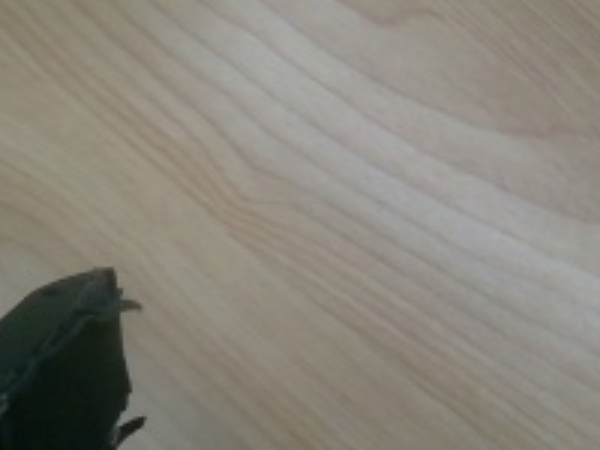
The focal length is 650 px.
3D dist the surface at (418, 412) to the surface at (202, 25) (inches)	5
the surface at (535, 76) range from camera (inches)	7
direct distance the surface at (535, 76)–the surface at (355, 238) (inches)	3
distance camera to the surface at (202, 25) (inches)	7
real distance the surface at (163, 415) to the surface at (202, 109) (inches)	3
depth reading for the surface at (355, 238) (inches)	7
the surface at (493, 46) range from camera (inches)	7
